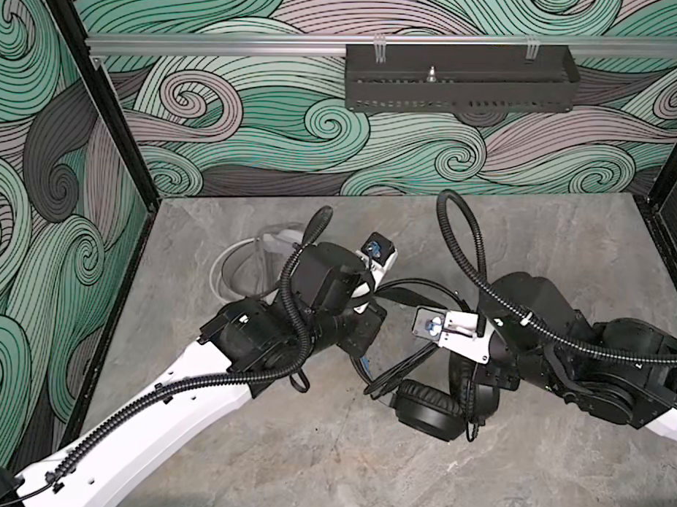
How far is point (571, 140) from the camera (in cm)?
117.8
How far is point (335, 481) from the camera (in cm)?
83.5
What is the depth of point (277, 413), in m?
0.917
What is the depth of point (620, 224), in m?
1.220
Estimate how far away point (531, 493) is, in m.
0.826
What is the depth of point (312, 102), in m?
1.110
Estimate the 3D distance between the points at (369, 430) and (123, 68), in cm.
82.8
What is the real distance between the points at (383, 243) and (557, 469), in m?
0.508
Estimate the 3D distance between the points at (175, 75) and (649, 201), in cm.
111.0
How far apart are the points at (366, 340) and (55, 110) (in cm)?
71.2
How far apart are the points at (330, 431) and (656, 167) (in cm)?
93.3
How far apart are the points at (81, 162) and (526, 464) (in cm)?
96.6
